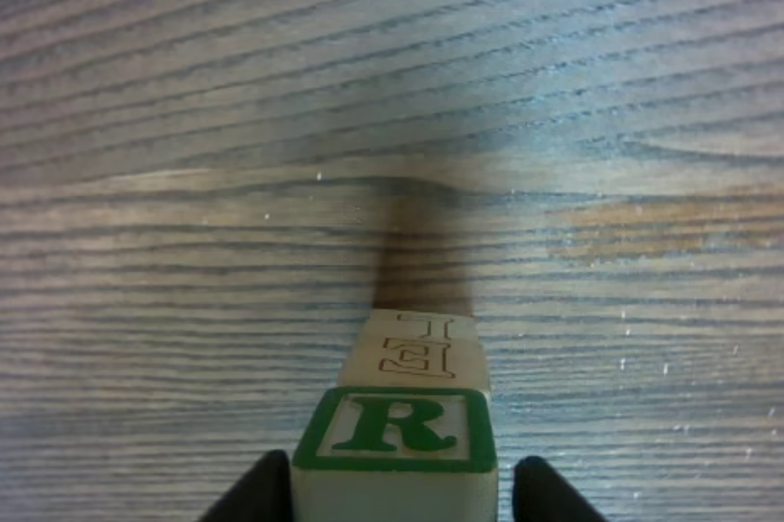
how far r the fingers from the wooden cube seen at [396, 475]
A rough figure will do.
0.02 m
